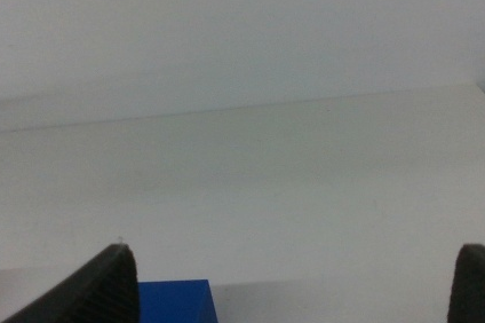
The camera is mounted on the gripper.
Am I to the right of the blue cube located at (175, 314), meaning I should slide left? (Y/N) Y.
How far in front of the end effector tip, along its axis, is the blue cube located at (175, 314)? 13 cm.
